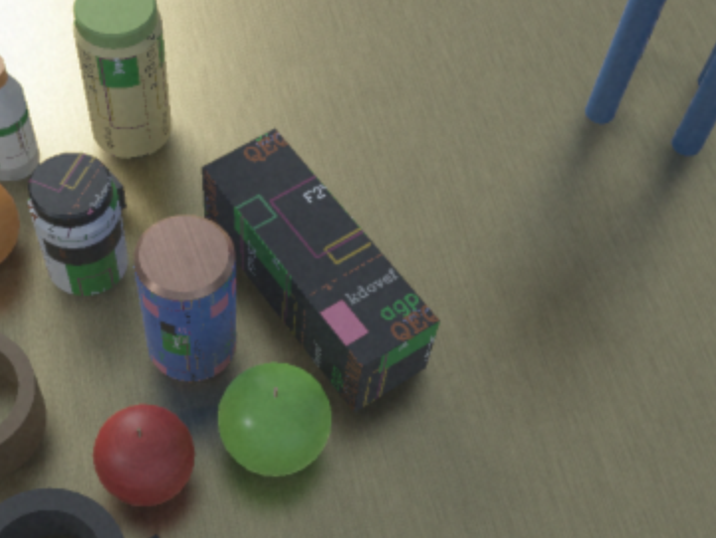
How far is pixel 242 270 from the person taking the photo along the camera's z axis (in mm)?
863

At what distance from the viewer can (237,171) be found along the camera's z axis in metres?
0.825

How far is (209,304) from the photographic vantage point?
72.2 cm

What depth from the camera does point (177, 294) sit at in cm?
70.7

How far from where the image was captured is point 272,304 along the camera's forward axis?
2.762ft

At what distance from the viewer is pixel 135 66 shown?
0.822m

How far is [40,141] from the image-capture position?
35.99 inches

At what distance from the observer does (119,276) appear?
840 millimetres

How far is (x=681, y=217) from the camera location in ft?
3.029

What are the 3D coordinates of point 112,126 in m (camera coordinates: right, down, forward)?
(-0.192, -0.111, 0.873)
